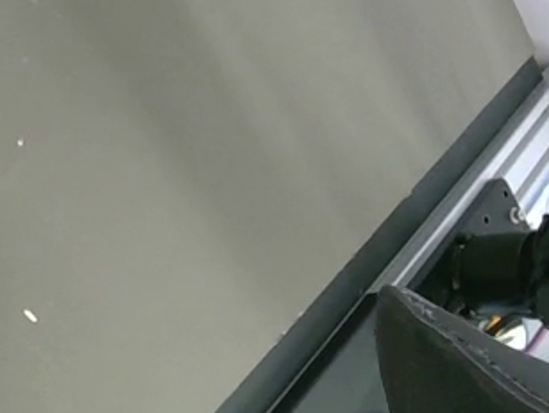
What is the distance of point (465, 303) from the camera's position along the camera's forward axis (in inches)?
21.94

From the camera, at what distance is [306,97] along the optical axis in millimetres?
500

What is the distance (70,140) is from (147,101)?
5.8cm

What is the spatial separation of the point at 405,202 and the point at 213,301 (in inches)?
8.00

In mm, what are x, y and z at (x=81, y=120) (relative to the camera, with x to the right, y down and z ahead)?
(-107, -48, 377)

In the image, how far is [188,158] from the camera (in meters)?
0.42

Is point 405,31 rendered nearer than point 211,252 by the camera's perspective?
No

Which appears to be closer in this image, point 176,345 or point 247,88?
point 176,345

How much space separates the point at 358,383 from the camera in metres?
0.50

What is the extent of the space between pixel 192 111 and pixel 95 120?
6.9 centimetres

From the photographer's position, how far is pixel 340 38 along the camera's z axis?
0.53m

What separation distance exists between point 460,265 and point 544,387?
47.6cm

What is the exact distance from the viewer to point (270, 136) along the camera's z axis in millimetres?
473

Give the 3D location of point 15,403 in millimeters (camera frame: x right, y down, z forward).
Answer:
(-129, 98, 332)

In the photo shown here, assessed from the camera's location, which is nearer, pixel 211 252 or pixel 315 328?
pixel 211 252

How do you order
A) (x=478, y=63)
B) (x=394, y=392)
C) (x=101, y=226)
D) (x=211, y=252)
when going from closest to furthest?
1. (x=394, y=392)
2. (x=101, y=226)
3. (x=211, y=252)
4. (x=478, y=63)

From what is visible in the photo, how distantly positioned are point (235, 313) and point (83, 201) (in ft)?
0.40

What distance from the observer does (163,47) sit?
0.42m

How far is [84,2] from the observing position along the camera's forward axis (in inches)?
15.28

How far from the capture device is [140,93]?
40.6cm

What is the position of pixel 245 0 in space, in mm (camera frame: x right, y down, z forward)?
(-20, -138, 472)

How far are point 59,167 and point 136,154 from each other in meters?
0.05

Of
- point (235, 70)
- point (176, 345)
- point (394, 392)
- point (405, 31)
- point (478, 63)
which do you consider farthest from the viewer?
point (478, 63)
